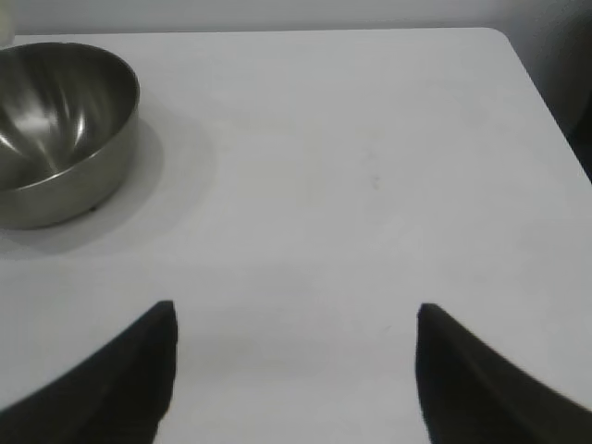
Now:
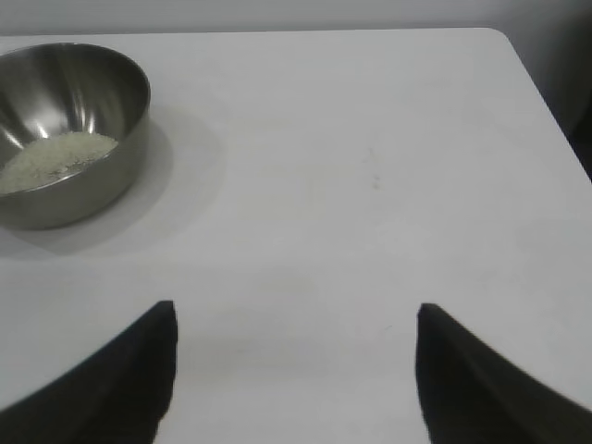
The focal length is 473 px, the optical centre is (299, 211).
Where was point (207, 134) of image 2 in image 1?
[201, 134]
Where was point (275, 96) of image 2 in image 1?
[270, 95]
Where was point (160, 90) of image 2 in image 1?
[153, 89]
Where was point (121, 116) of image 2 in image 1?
[112, 115]
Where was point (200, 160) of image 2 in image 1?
[193, 160]
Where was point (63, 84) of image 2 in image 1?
[53, 83]
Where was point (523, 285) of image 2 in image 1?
[524, 285]
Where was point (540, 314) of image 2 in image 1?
[542, 314]
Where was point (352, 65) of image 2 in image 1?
[349, 64]
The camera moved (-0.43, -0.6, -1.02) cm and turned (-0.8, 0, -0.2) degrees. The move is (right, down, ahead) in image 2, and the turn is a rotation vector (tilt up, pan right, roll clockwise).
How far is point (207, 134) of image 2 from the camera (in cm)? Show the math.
Match in image 1: (201, 134)
Lens distortion: small
Without the rotation = (201, 134) rotated by (0.8, 0, 0.2) degrees = (201, 127)
Disparity in y = 127 - 134 = -7 px, too small to triangulate
Depth ≈ 48.5 cm
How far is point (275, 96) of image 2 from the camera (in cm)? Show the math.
Match in image 1: (270, 95)
Lens distortion: small
Without the rotation = (270, 95) rotated by (0.8, 0, 0.2) degrees = (270, 88)
Disparity in y = 88 - 96 = -8 px, too small to triangulate
Depth ≈ 52.7 cm
